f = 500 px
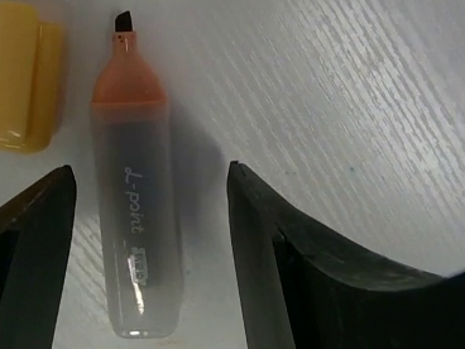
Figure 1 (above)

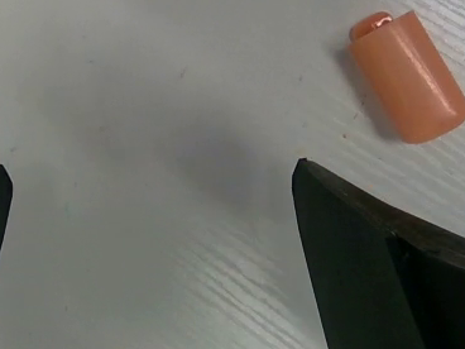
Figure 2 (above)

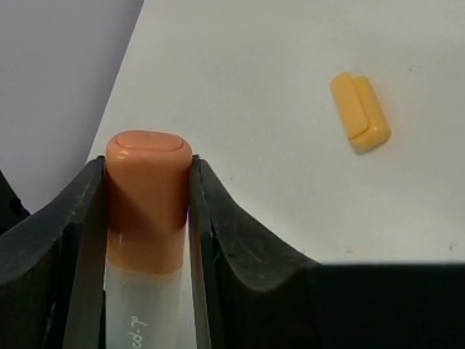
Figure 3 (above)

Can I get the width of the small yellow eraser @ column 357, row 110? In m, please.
0.022 m
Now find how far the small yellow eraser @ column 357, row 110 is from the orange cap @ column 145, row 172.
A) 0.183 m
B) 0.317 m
A
